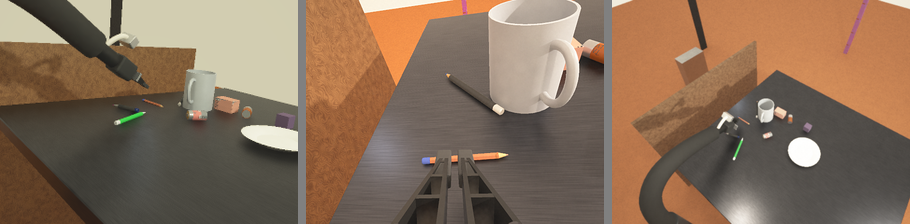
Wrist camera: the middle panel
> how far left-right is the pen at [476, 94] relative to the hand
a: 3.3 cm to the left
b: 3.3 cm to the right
b: 3.3 cm to the right
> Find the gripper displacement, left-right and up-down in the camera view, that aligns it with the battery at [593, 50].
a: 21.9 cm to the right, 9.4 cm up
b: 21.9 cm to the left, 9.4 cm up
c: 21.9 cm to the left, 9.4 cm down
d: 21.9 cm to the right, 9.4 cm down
a: 21.9 cm to the right, 9.4 cm up
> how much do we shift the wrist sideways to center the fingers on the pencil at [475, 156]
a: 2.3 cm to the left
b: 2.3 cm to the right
b: 2.3 cm to the right
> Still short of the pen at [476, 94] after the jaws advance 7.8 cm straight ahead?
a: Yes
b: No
a: Yes
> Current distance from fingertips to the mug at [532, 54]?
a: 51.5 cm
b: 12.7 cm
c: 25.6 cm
b: 12.7 cm
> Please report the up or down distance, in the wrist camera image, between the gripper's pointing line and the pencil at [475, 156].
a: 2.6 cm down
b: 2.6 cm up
a: 2.6 cm down
